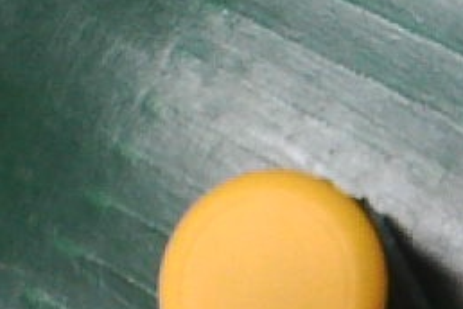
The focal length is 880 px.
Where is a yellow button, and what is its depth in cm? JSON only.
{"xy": [271, 275], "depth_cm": 13.7}
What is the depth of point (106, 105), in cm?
23.1
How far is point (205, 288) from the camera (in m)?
0.139
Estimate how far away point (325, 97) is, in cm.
22.0
